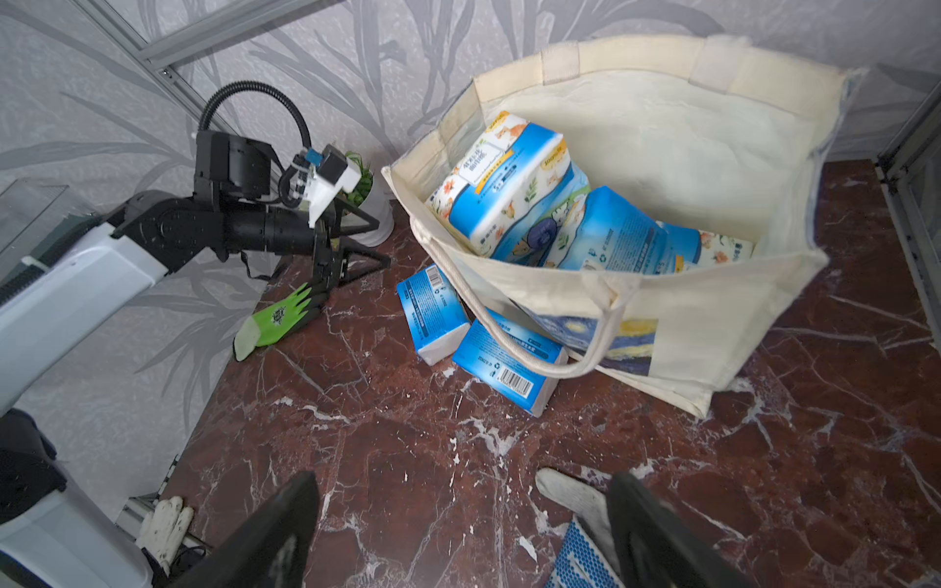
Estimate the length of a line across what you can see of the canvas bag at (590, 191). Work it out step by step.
Real size: about 32.7 cm
Edge pixels: (415, 144), (826, 256)
Size in pixels = sqrt((826 - 415)^2 + (256 - 144)^2) = 426 px
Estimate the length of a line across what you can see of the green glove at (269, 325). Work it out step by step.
Real size: about 23.6 cm
Edge pixels: (233, 347), (323, 293)
Size in pixels = sqrt((323 - 233)^2 + (347 - 293)^2) = 105 px
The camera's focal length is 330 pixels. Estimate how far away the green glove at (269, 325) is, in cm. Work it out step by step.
Distance = focal length * real size / size in pixels = 330 * 23.6 / 105 = 74.2 cm
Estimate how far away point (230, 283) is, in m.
0.821
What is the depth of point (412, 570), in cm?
43.8
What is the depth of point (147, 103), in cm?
66.0
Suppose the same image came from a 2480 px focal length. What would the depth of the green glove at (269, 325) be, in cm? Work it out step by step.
Distance = focal length * real size / size in pixels = 2480 * 23.6 / 105 = 557.4 cm
